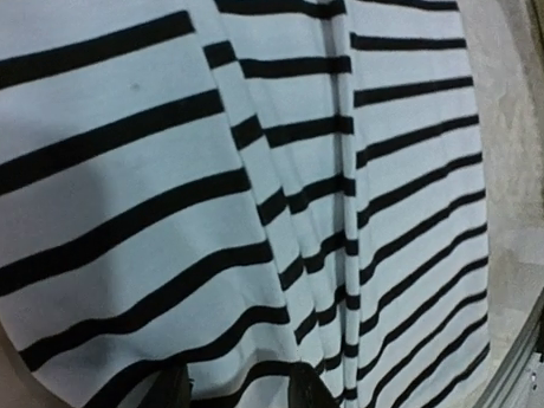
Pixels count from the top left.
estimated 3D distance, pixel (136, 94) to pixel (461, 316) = 7.6 inches
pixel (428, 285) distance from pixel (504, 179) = 4.5 inches
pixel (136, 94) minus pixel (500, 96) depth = -5.8 inches
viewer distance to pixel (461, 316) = 7.6 inches
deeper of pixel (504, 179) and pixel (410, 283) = Pixel (504, 179)
